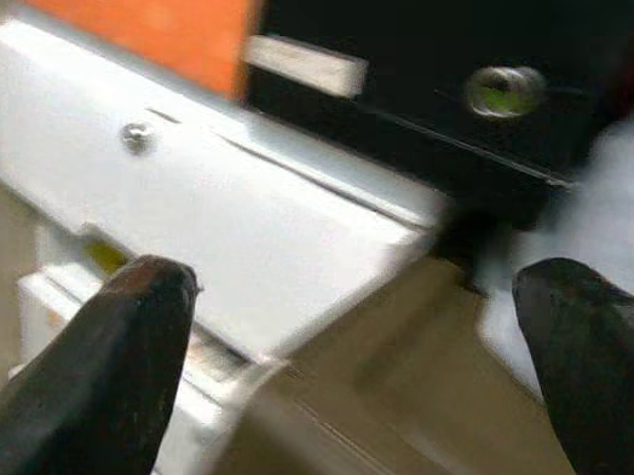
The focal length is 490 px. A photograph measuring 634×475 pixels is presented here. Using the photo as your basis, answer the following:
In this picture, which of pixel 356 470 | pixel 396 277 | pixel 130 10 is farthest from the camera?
pixel 130 10

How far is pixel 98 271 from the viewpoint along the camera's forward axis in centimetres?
55.6

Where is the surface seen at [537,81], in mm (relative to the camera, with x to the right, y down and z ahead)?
(103, -73, 229)

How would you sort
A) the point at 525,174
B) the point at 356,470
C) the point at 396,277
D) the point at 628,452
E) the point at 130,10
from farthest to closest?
the point at 130,10 > the point at 396,277 > the point at 525,174 > the point at 356,470 > the point at 628,452

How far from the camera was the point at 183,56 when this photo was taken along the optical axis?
0.334m

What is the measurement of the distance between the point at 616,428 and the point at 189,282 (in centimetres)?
7.4

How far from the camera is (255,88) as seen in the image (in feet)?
1.013

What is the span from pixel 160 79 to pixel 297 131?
0.406 ft

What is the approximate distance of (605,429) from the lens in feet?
0.233

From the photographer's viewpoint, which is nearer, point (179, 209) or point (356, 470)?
point (356, 470)

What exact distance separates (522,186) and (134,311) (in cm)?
22.2

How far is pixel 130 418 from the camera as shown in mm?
66

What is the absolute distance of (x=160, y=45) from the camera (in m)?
0.342

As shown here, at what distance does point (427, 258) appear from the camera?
31.6 centimetres

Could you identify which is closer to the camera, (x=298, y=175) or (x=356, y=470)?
(x=356, y=470)

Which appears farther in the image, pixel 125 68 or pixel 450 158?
pixel 125 68

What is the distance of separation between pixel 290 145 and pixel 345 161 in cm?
4.0

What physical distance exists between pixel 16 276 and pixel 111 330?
581mm

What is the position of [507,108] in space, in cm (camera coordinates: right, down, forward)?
(9.3, -6.3, 23.9)

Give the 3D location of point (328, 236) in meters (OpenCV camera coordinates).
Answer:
(0.007, 0.000, 0.304)

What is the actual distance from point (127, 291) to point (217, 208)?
275 millimetres

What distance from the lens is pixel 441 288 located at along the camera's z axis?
301mm

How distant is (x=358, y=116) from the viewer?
0.918 feet
